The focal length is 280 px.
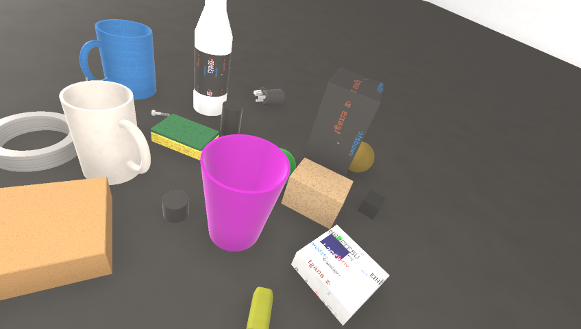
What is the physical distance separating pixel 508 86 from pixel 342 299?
139.7cm

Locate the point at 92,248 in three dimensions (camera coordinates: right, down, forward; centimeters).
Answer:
(-17.8, 7.6, 25.4)

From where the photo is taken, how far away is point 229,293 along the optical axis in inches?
11.43

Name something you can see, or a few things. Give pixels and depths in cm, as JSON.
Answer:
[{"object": "box", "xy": [316, 192], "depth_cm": 36.1}, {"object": "mug", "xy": [124, 55], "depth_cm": 45.4}, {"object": "cylinder", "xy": [231, 117], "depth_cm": 46.7}]

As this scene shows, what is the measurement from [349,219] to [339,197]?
0.219 feet

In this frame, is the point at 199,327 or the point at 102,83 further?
the point at 102,83

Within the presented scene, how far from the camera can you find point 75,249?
25.0 centimetres

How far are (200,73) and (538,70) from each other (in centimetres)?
212.7

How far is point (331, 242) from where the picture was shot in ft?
1.097

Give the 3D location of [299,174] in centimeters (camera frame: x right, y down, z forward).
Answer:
(1.2, 1.3, 37.4)

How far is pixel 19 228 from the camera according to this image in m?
0.252

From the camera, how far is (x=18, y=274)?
229 millimetres

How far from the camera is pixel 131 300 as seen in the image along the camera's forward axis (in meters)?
0.264

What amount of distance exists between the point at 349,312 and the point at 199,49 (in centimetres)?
42.5

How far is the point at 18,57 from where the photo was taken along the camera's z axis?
523mm

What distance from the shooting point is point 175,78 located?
60.0 cm

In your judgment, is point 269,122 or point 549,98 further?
point 549,98

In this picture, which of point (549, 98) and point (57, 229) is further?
point (549, 98)
